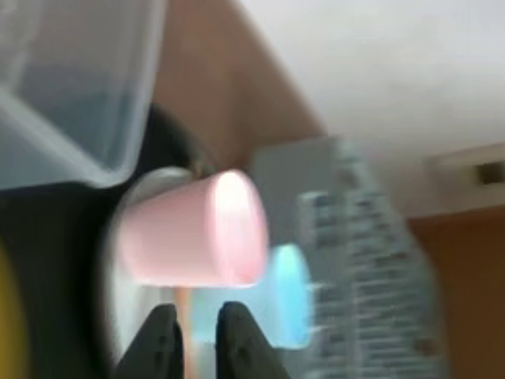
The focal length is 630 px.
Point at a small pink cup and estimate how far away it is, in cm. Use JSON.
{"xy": [193, 234], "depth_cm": 39.3}
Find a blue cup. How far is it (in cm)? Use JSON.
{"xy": [274, 298], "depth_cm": 45.4}
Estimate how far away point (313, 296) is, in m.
0.602
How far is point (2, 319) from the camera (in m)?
0.338
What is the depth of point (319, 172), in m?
0.664
